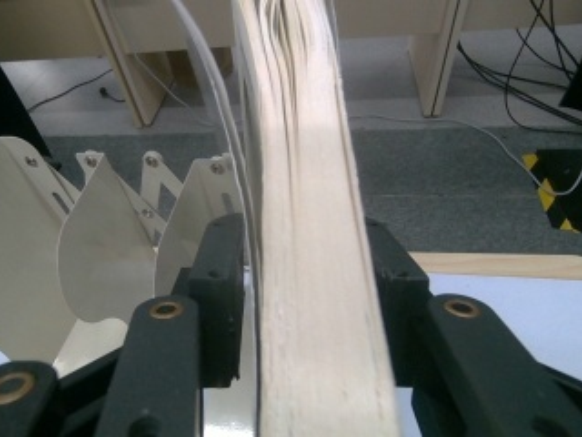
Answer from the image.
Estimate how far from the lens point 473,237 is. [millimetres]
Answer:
Looking through the camera, point 473,237 is about 1205 millimetres away.
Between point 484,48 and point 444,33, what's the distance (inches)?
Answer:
The direct distance between point 484,48 and point 444,33 works out to 26.2 inches.
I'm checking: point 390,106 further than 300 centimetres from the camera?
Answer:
nope
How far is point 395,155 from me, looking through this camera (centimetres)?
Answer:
From where the picture was taken, point 395,155 is about 145.1 centimetres away.
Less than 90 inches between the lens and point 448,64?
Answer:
yep
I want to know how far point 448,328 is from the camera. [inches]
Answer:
Relative to the camera, point 448,328 sits at a depth of 2.5 inches.
